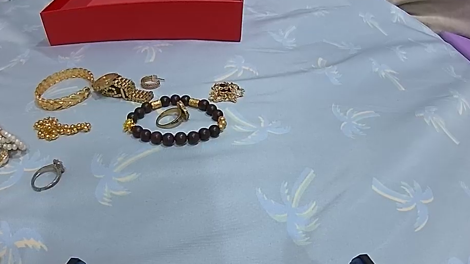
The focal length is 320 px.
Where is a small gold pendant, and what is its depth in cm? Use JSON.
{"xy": [227, 91], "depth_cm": 25.5}
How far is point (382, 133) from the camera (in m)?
0.230
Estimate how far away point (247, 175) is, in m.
0.190
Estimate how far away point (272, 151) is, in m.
0.207
